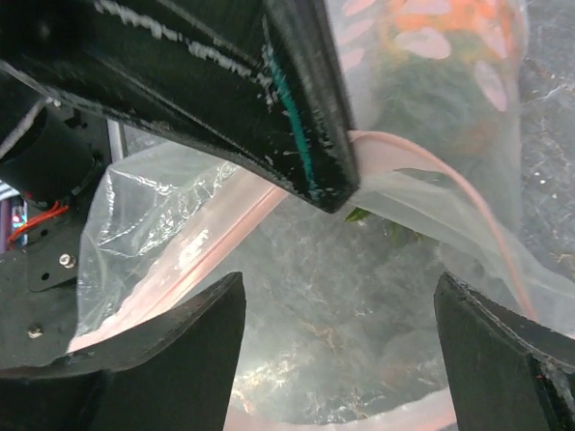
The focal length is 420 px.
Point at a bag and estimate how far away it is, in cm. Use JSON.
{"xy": [341, 369], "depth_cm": 25.8}
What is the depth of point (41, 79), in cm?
8.7
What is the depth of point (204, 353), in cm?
10.5
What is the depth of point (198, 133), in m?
0.098
